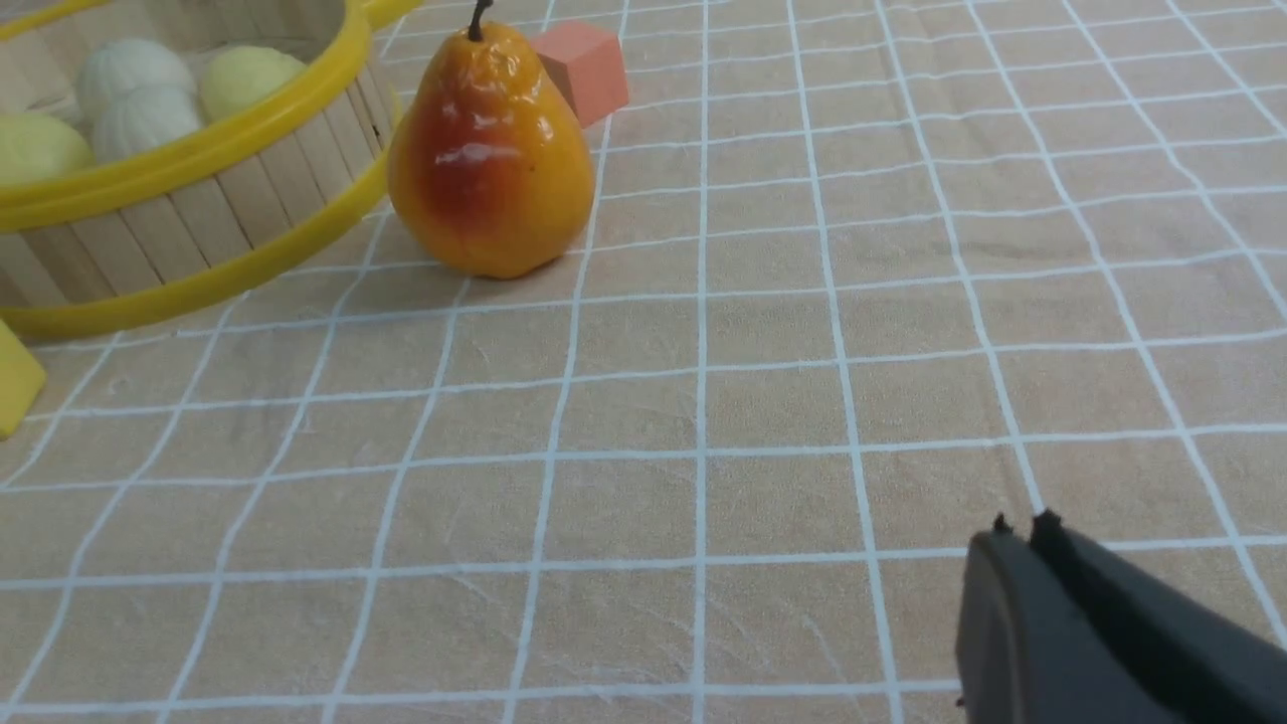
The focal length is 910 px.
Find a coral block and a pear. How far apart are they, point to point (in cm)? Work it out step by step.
Coral block: pixel (578, 48), depth ≈ 42.9 cm
Pear: pixel (489, 152), depth ≈ 32.0 cm
Offset in the image plane ≈ 7.9 cm
Depth offset = 42.9 - 32.0 = 10.9 cm
Total distance = √(offset in the image plane² + depth offset²) = √(7.9² + 10.9²) = 13.5 cm
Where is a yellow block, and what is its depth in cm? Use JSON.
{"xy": [20, 368], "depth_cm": 34.2}
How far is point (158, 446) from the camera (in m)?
0.320
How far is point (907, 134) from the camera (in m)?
0.406
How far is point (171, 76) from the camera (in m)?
0.426
